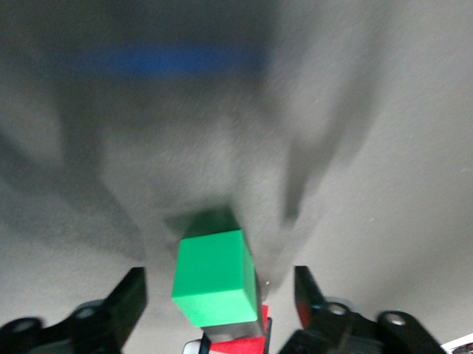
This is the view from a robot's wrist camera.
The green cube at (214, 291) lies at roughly 13.1 cm from the camera.
